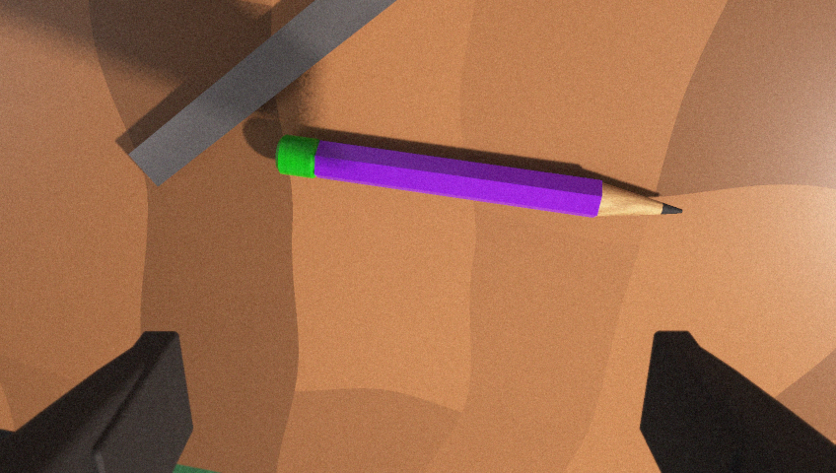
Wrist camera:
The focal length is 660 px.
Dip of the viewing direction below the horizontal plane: 63 degrees
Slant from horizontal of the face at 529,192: 0 degrees
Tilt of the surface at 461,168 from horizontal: 60 degrees
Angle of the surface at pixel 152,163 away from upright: 90 degrees
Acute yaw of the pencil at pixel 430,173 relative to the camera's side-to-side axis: 6 degrees
